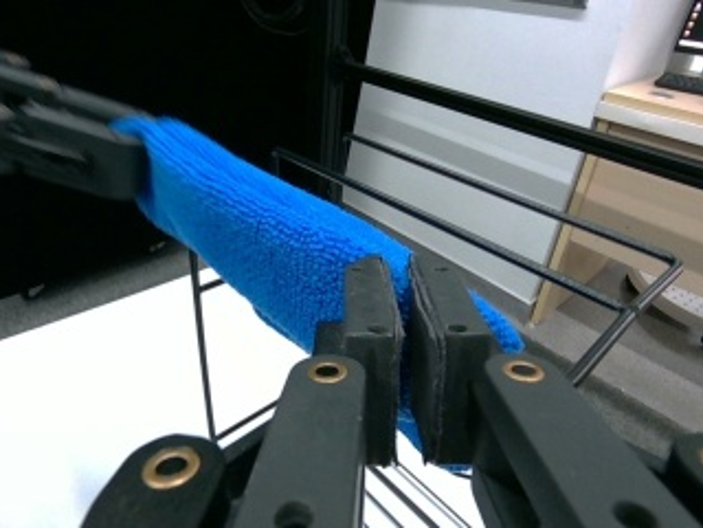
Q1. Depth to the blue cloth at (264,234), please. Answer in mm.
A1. 136

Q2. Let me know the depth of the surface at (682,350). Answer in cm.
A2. 151.0

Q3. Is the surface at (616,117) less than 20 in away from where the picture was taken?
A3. No.

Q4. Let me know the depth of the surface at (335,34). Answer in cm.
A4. 135.3

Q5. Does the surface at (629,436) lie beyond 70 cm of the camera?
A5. Yes.

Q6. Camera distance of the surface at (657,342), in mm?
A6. 1539

